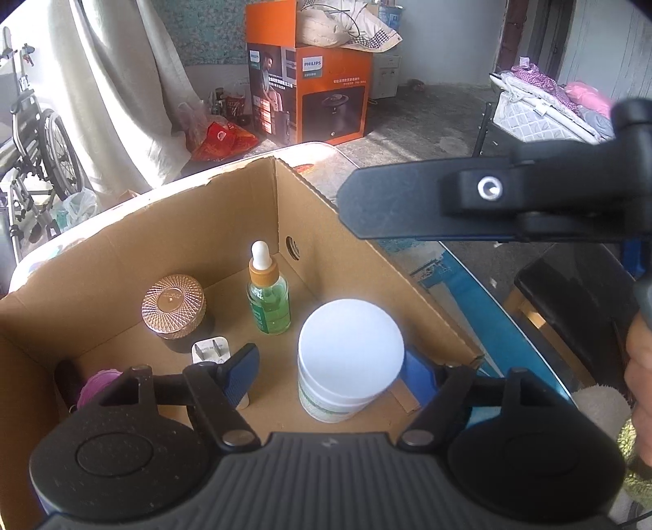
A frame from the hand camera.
Query: Is the camera closer to the point at x=327, y=96 than to the point at x=421, y=98? Answer yes or no.
Result: Yes.
Query: Which of the point at x=277, y=364 and the point at x=509, y=134 is the camera farther from?
Result: The point at x=509, y=134.
Query: Which of the point at x=516, y=256 or the point at x=255, y=403 is the shorter distance from the camera?
Result: The point at x=255, y=403.
Query: What distance is there between the point at x=421, y=98 and the point at x=277, y=364? Answer in millimeters.
Result: 2453 mm.
Query: i need the depth for the point at x=159, y=368
Answer in millimeters.
Result: 234 mm.
Query: The point at x=159, y=368 is how far from the point at x=516, y=256? Answer in millimeters.
Result: 1174 mm.
